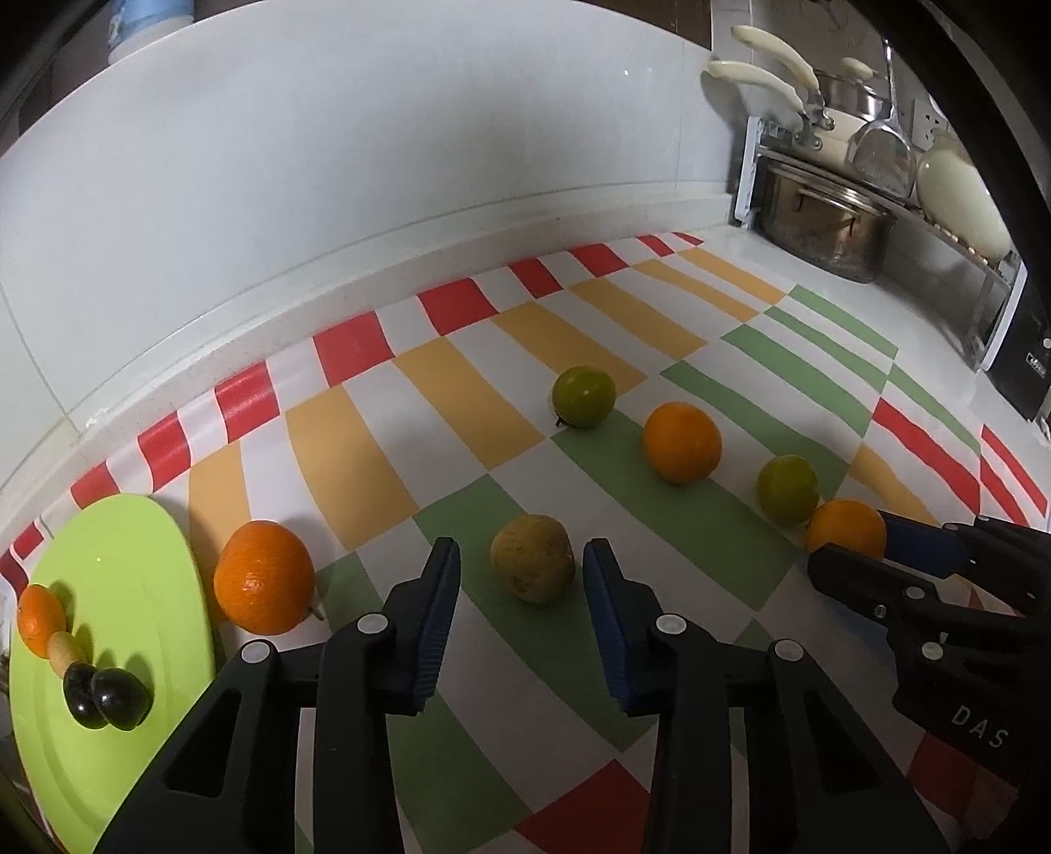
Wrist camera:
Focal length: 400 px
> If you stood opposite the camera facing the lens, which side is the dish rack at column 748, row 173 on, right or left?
left
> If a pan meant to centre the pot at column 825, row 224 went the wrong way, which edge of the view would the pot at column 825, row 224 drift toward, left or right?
right
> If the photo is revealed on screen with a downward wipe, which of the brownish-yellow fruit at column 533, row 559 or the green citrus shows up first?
the green citrus
